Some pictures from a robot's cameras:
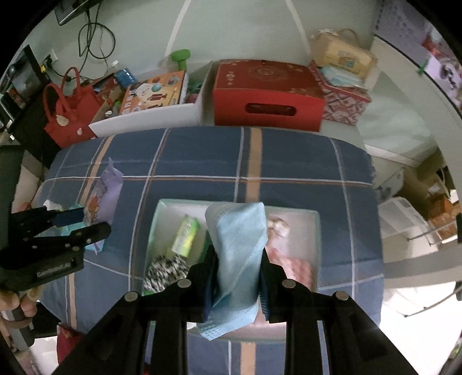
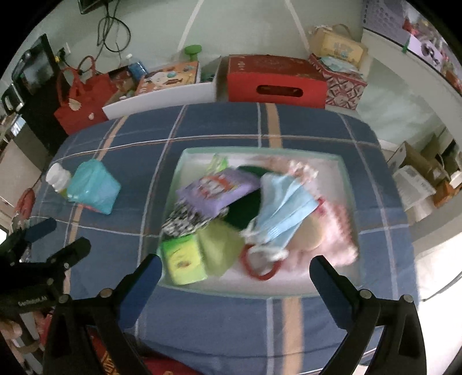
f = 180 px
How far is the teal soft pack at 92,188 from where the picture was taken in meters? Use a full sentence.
The camera sees the teal soft pack at 92,188 at a depth of 0.227 m.
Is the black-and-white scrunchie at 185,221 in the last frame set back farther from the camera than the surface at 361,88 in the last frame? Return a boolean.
false
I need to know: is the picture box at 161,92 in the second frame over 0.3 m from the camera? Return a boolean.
true
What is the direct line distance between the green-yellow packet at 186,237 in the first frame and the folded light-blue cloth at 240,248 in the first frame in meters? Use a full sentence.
The direct distance between the green-yellow packet at 186,237 in the first frame and the folded light-blue cloth at 240,248 in the first frame works out to 0.180 m.
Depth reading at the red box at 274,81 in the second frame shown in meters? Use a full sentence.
As far as I can tell, the red box at 274,81 in the second frame shown is 0.438 m from the camera.
